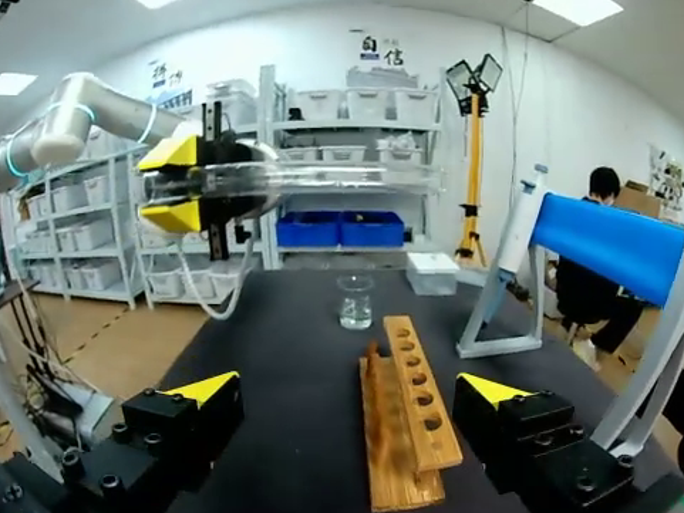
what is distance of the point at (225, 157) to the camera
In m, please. 0.223
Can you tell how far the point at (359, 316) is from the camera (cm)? 52.5
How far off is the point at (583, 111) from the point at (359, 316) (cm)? 338.5
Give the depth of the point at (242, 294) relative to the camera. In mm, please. 693
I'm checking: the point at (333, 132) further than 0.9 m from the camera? yes
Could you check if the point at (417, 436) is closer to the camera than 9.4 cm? no
